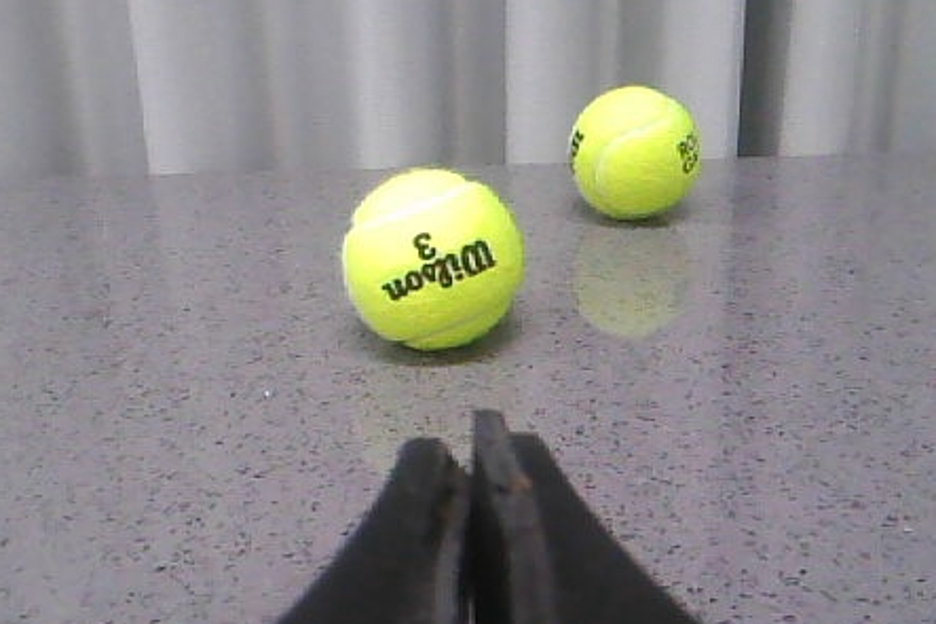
I'm curious how wide the tennis ball seen at x=434, y=257 is. (in cm)
Answer: Somewhere near 6.6 centimetres.
the depth at the tennis ball seen at x=434, y=257 in cm?
Answer: Roughly 36.4 centimetres.
